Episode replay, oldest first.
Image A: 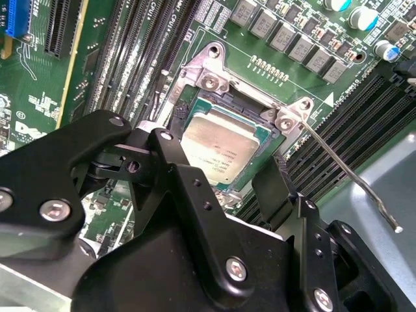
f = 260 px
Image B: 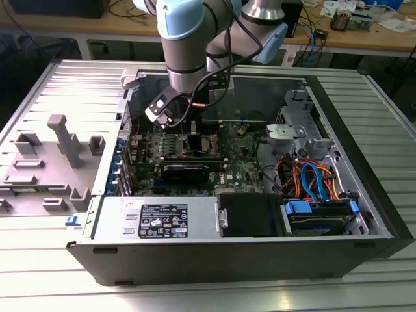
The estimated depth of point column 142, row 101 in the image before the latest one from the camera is 140 millimetres.
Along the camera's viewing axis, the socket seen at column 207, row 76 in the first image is 127 millimetres out.
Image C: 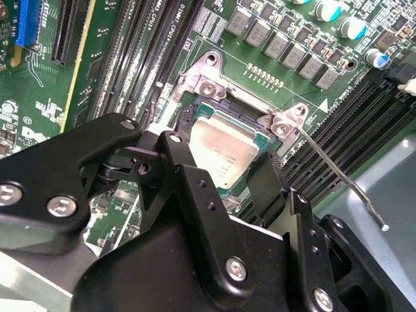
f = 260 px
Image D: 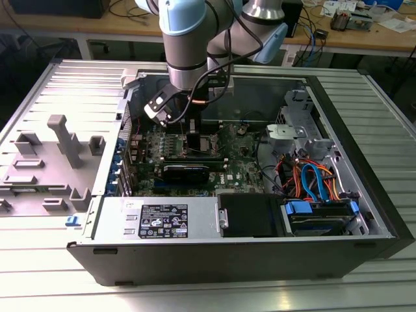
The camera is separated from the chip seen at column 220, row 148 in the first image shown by 147 millimetres.
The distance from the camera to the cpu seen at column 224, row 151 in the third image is 152 millimetres.
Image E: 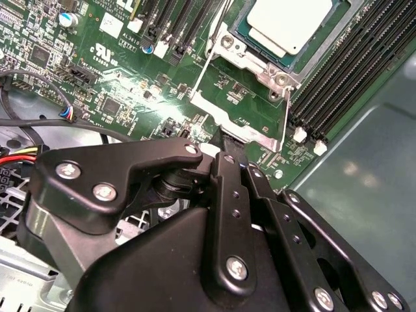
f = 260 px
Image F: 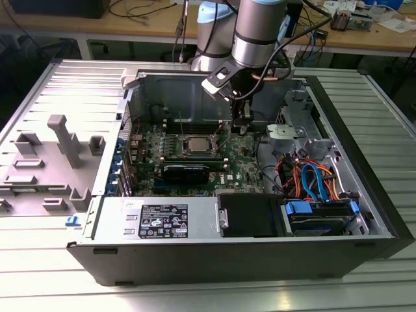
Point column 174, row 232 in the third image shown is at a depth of 75 millimetres.
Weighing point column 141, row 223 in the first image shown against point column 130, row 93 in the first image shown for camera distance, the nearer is point column 141, row 223 in the first image shown.
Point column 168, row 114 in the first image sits 145 millimetres from the camera.
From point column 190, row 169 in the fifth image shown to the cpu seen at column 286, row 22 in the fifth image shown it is 118 millimetres.
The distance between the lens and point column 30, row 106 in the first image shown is 147 millimetres.
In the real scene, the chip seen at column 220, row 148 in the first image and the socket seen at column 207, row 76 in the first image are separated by 41 millimetres, point to point.
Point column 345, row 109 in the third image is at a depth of 136 millimetres.
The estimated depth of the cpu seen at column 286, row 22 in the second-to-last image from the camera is 163 millimetres.
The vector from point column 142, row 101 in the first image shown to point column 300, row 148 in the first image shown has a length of 96 millimetres.
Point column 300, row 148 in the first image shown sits 154 millimetres from the camera.
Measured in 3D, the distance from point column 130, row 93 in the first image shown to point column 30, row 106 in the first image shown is 63 millimetres.
